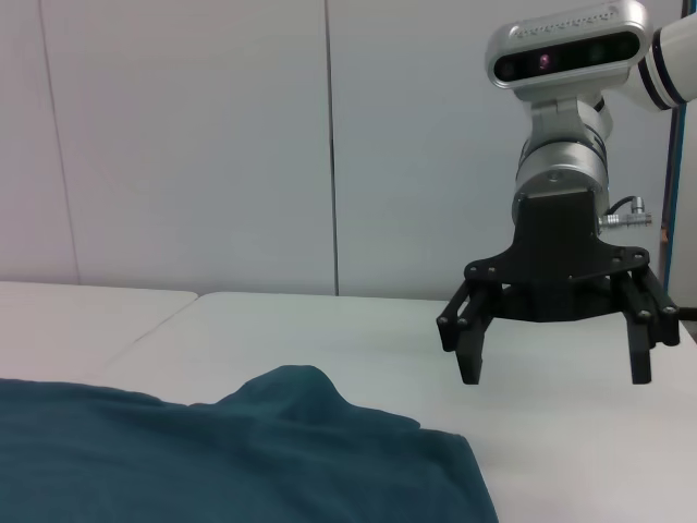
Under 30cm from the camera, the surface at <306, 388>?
No.

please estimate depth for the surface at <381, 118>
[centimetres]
Around 81.0cm.

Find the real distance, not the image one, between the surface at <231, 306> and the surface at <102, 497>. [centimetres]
Around 39.9cm.

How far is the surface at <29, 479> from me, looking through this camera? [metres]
Around 0.470m.

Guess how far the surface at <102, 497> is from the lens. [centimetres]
Around 44.8cm.

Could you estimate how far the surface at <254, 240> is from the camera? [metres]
Around 0.888m.

